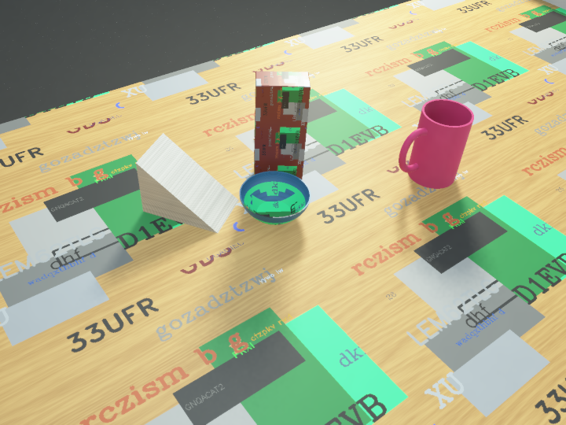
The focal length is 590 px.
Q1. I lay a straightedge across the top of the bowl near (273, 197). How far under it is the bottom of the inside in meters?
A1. 0.032 metres

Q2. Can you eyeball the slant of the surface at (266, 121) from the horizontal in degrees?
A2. 90 deg

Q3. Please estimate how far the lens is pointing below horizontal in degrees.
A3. 42 deg

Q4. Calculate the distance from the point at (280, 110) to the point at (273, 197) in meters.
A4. 0.122 metres

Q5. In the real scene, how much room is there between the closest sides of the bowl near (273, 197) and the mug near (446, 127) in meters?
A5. 0.135 metres

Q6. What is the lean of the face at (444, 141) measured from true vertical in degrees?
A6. 0 deg

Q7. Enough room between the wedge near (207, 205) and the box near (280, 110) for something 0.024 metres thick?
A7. yes

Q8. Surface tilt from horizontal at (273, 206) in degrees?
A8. 0 deg

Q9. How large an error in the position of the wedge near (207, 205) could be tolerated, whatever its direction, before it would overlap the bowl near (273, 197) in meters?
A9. 0.022 metres

